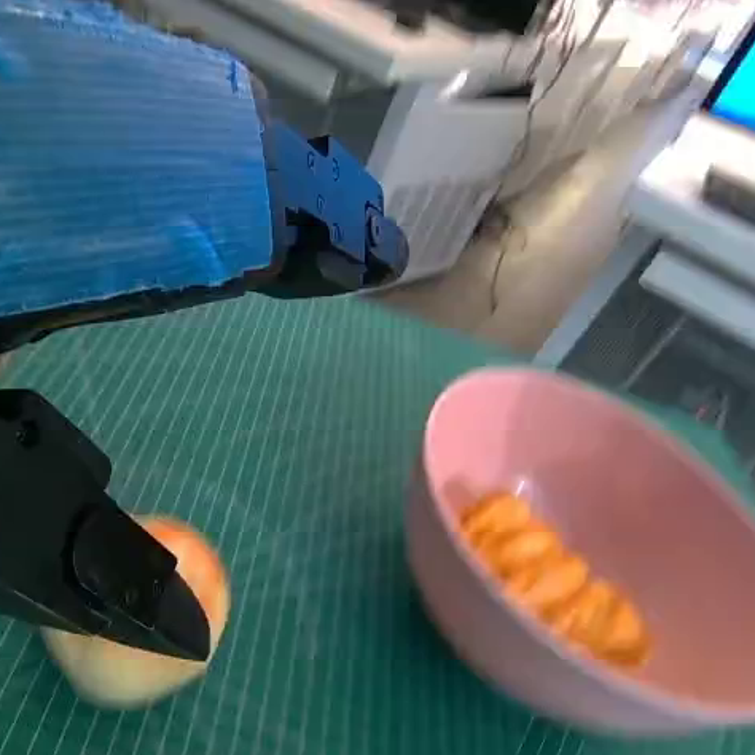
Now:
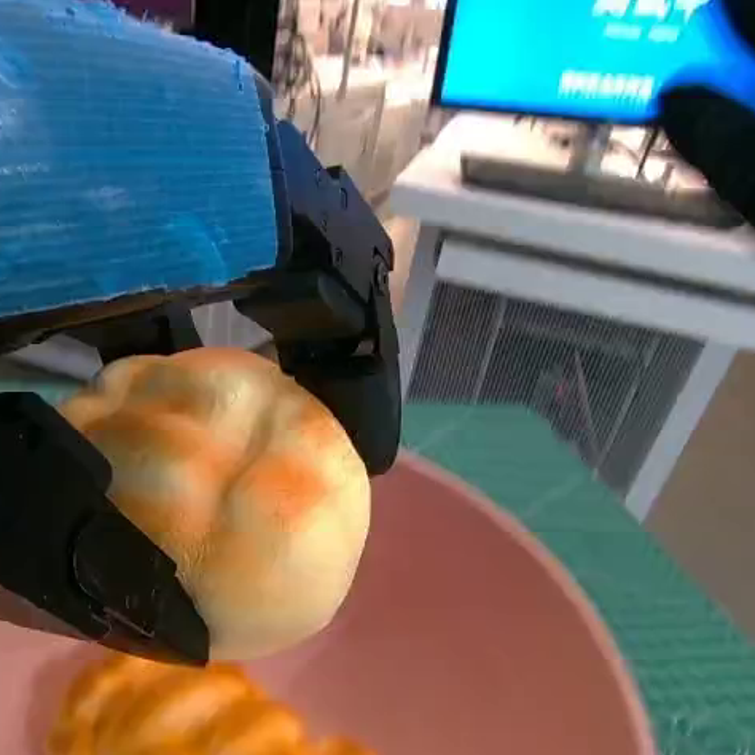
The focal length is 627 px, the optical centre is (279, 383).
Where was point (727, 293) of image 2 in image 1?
out of view
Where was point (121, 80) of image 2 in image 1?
on the gripper
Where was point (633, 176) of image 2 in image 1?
out of view
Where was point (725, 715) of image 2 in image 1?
out of view
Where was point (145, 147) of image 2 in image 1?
on the gripper
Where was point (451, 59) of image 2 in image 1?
[741, 66]
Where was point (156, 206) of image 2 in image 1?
on the gripper
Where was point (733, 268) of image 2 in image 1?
out of view
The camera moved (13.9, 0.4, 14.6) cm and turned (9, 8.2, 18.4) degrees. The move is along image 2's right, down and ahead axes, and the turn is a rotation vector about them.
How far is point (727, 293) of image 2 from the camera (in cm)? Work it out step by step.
Same point in image 1: out of view, so can't triangulate
Depth by eye ≈ 95.5 cm
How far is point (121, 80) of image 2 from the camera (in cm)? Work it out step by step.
Same point in image 1: it moves with the camera, so can't triangulate
Depth by eye ≈ 6.6 cm
